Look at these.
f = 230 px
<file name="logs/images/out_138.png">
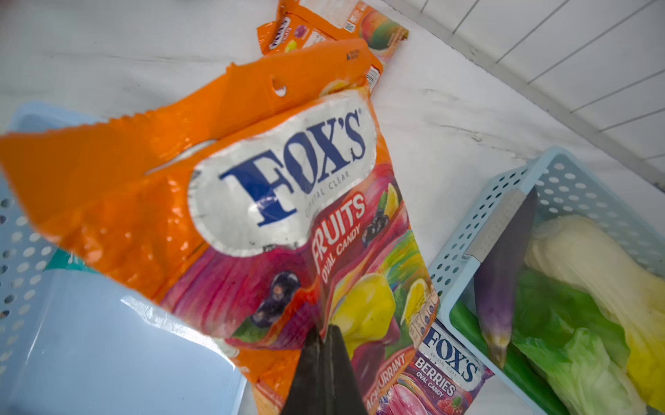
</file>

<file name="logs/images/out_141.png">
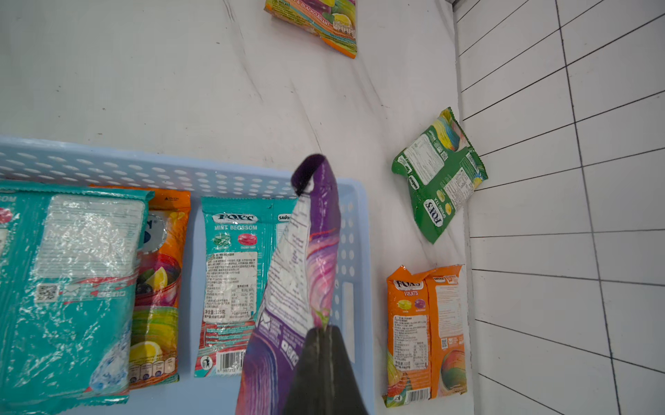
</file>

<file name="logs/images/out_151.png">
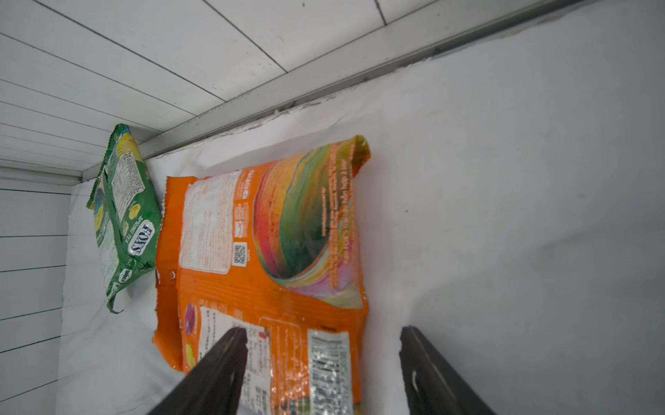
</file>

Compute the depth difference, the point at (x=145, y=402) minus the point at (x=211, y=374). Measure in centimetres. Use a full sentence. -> The depth offset of the point at (x=145, y=402) relative to the point at (x=211, y=374) is 16.2 centimeters.
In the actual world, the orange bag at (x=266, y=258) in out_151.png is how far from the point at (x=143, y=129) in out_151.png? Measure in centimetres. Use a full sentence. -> The point at (x=143, y=129) in out_151.png lies at a distance from the orange bag at (x=266, y=258) in out_151.png of about 26.9 centimeters.
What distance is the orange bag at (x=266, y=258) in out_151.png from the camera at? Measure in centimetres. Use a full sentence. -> The orange bag at (x=266, y=258) in out_151.png has a depth from the camera of 11.4 centimeters.
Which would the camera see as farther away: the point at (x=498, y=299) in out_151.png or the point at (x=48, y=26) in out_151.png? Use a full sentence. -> Of the point at (x=498, y=299) in out_151.png and the point at (x=48, y=26) in out_151.png, the camera is farther from the point at (x=48, y=26) in out_151.png.
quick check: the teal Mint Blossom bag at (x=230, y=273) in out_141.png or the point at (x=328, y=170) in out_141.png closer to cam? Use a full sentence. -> Of the teal Mint Blossom bag at (x=230, y=273) in out_141.png and the point at (x=328, y=170) in out_141.png, nearest the camera position is the point at (x=328, y=170) in out_141.png.
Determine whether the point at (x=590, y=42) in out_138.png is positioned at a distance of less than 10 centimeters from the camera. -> No
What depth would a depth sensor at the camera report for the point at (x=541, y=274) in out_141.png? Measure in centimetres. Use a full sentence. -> In camera coordinates, the point at (x=541, y=274) in out_141.png has a depth of 32.1 centimeters.
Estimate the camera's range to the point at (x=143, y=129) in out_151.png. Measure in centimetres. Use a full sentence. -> Looking through the camera, the point at (x=143, y=129) in out_151.png is about 27.5 centimeters away.
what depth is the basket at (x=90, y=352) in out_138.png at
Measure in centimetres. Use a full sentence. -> The basket at (x=90, y=352) in out_138.png is at a depth of 25.0 centimeters.
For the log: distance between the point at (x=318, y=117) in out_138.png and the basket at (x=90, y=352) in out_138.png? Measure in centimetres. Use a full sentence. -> Measured point to point, the point at (x=318, y=117) in out_138.png and the basket at (x=90, y=352) in out_138.png are 34.6 centimeters apart.
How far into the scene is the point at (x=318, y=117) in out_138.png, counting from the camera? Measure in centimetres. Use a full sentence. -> The range from the camera to the point at (x=318, y=117) in out_138.png is 8.9 centimeters.
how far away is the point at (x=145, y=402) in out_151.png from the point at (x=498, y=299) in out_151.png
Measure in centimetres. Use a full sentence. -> The distance from the point at (x=498, y=299) in out_151.png to the point at (x=145, y=402) in out_151.png is 31.7 centimeters.
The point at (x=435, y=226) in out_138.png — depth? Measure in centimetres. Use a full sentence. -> From the lens, the point at (x=435, y=226) in out_138.png is about 30.4 centimeters away.
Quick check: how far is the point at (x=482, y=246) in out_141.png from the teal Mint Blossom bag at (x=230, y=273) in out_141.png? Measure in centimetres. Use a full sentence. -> From the point at (x=482, y=246) in out_141.png to the teal Mint Blossom bag at (x=230, y=273) in out_141.png it is 40.5 centimeters.
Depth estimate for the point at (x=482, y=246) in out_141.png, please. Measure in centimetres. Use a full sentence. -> The estimated depth of the point at (x=482, y=246) in out_141.png from the camera is 39.9 centimeters.
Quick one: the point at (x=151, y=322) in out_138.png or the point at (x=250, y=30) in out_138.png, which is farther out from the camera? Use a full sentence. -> Ranking the point at (x=250, y=30) in out_138.png and the point at (x=151, y=322) in out_138.png by depth, the farther comes out as the point at (x=250, y=30) in out_138.png.
